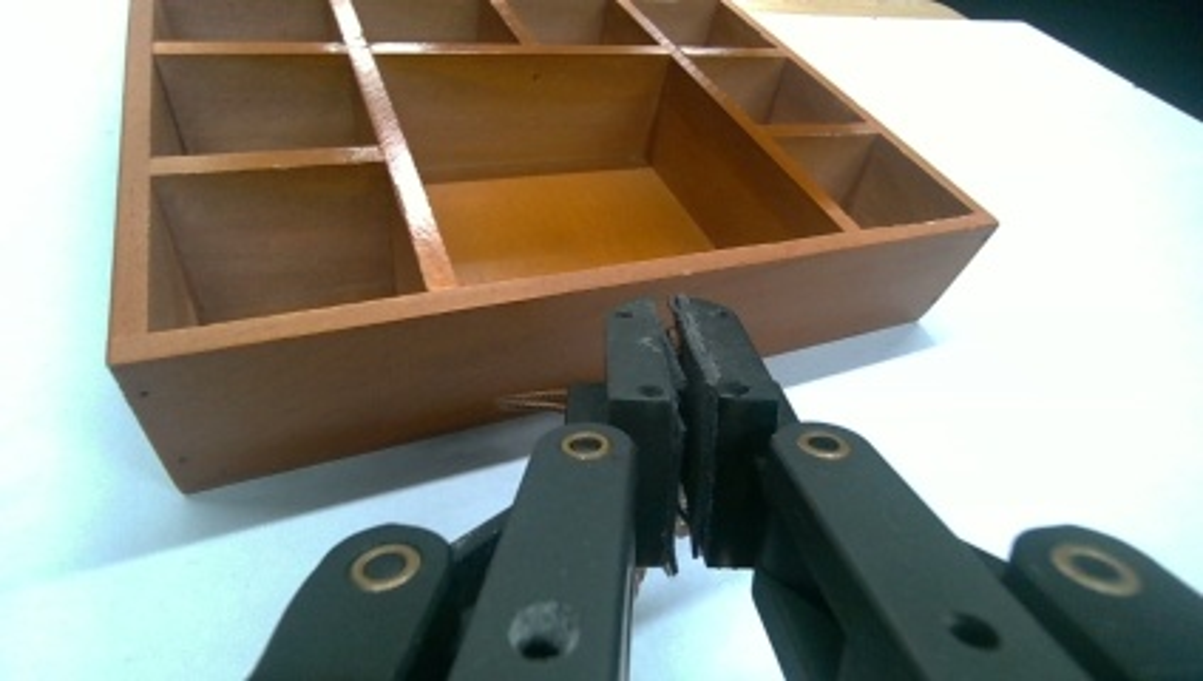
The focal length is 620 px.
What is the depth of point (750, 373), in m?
0.086
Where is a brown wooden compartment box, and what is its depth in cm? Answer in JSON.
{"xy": [427, 256], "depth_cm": 14.8}
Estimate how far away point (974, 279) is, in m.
0.278
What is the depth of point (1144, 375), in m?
0.253
